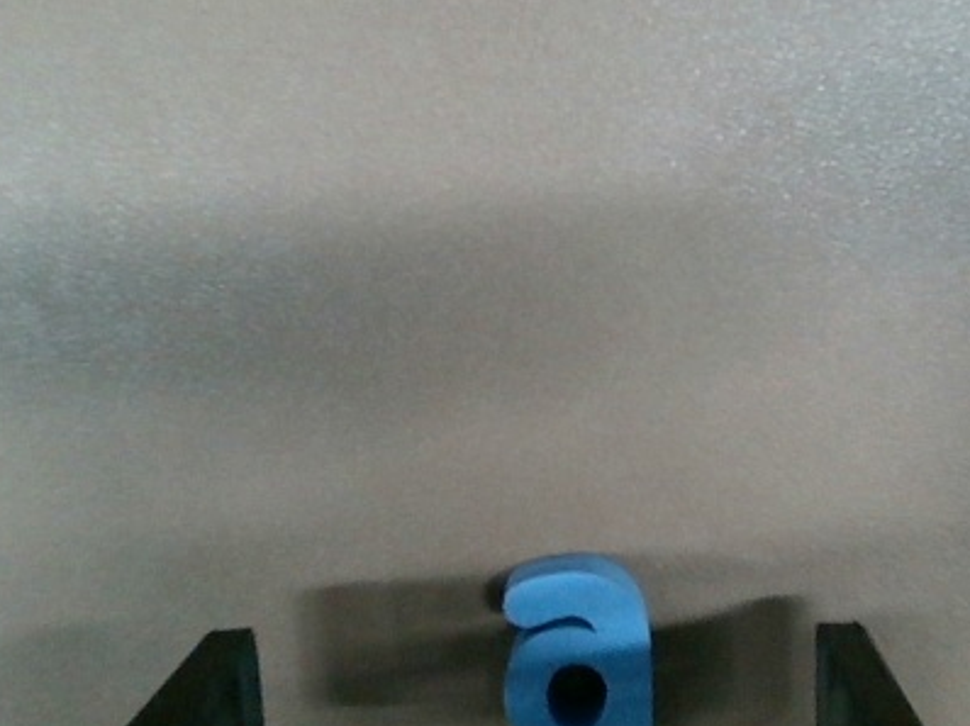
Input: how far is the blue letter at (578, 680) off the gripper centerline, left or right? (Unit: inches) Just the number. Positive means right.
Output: +0.3
